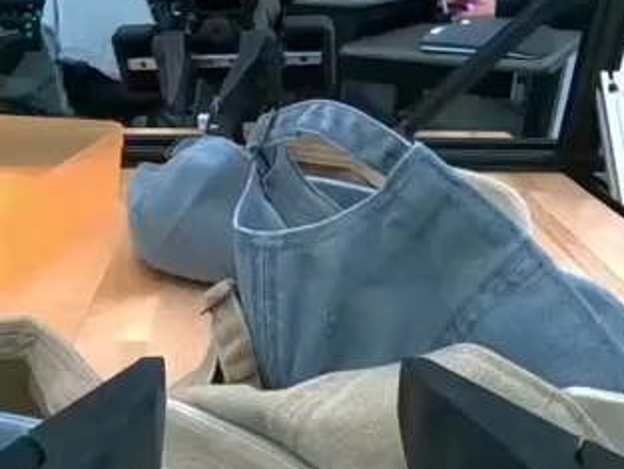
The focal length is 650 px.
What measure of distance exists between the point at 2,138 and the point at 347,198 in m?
0.589

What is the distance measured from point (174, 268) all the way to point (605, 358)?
299 mm

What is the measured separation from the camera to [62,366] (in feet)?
0.796

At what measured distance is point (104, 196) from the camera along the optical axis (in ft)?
2.058

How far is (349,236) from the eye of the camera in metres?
0.269

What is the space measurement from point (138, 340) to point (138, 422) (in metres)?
0.345

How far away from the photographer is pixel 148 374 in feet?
0.296

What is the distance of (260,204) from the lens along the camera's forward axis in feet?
0.965

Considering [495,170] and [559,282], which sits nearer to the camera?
[559,282]

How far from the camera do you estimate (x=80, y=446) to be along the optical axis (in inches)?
2.58

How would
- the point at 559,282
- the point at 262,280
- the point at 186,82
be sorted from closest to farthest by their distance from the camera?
the point at 559,282, the point at 262,280, the point at 186,82

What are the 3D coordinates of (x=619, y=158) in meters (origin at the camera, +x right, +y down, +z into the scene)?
(0.310, -0.076, 0.710)

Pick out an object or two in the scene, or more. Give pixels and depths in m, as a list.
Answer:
- tan cap (272, 448): 0.205 m

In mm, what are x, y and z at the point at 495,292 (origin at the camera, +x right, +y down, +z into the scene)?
(67, 22, 249)

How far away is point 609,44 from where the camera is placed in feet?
2.384

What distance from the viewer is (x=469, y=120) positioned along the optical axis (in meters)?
1.187

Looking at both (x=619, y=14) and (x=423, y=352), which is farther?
(x=619, y=14)

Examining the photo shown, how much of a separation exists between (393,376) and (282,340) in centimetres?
8.6
